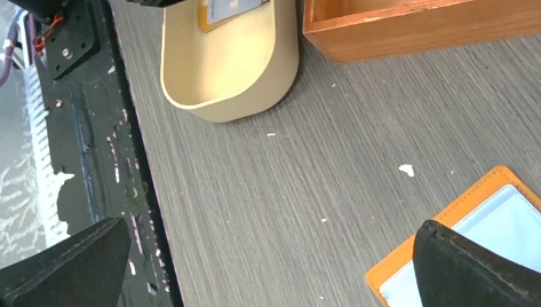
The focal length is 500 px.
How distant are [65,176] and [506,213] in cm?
38.6

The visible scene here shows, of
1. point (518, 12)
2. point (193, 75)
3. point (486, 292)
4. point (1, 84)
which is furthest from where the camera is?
point (1, 84)

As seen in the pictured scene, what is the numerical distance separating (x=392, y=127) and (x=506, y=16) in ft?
0.296

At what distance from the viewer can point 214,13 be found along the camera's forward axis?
0.423 m

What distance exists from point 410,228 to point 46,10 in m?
0.444

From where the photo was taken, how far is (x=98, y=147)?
46.3cm

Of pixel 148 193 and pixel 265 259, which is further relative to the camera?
pixel 148 193

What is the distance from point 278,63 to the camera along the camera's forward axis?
1.120 ft

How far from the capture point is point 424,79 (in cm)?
31.5

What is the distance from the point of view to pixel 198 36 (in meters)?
0.424

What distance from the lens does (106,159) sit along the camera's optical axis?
1.489ft

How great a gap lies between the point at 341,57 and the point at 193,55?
136 millimetres

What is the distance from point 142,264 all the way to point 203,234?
0.063 m

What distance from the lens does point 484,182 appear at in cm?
27.7

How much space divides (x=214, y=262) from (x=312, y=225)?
0.084 meters

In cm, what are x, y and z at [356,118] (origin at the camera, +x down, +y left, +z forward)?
(-2.3, -5.8, 33.4)

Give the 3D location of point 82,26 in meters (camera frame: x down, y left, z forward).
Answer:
(-0.130, 0.193, 0.515)

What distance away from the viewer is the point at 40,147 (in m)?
0.508

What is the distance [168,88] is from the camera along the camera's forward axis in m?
0.382

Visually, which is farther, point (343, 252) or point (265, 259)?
point (265, 259)

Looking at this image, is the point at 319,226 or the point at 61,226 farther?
the point at 61,226

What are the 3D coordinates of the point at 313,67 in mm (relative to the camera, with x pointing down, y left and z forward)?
(-63, -32, 363)

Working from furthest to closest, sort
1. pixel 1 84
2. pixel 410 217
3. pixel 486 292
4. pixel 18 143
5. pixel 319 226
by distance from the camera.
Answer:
pixel 1 84, pixel 18 143, pixel 319 226, pixel 410 217, pixel 486 292
